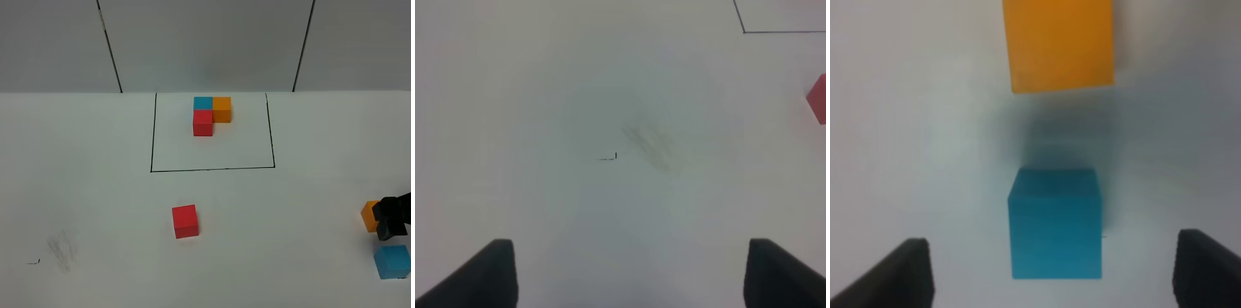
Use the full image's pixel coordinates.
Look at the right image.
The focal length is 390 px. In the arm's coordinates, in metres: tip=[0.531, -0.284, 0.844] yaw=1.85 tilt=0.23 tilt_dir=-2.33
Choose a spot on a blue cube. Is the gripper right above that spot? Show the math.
Blue cube: at (1055, 222)
Going straight down, the gripper lands at: (1052, 200)
Offset right in the image ≈ 0.001 m
Offset up in the image ≈ -0.010 m
Image right, in the arm's axes = (cos(yaw), sin(yaw)) = (cos(1.85), sin(1.85)) = (-0.276, 0.961)
Image up, in the arm's axes = (-sin(yaw), cos(yaw)) = (-0.961, -0.276)
Move = offset right × image right + offset up × image up = 0.001 × (-0.276, 0.961) + (-0.010) × (-0.961, -0.276) = (0.009, 0.004) m
Goal = tip + move = (0.531, -0.284) + (0.009, 0.004) = (0.540, -0.280) m
Length of the move = √(0.009² + 0.004²) = 0.010 m
Lined up (within 0.02 m)? 0.010 < 0.02, so yes
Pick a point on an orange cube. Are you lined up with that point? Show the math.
Orange cube: at (1057, 42)
Going straight down, the gripper lands at: (1052, 200)
Offset right in the image ≈ 0.001 m
Offset up in the image ≈ 0.065 m
Image right, in the arm's axes = (cos(yaw), sin(yaw)) = (cos(1.85), sin(1.85)) = (-0.276, 0.961)
Image up, in the arm's axes = (-sin(yaw), cos(yaw)) = (-0.961, -0.276)
Move = offset right × image right + offset up × image up = 0.001 × (-0.276, 0.961) + 0.065 × (-0.961, -0.276) = (-0.063, -0.017) m
Goal = tip + move = (0.531, -0.284) + (-0.063, -0.017) = (0.468, -0.301) m
Length of the move = √((-0.063)² + (-0.017)²) = 0.065 m
Lined up (within 0.02 m)? 0.065 ≥ 0.02, so no
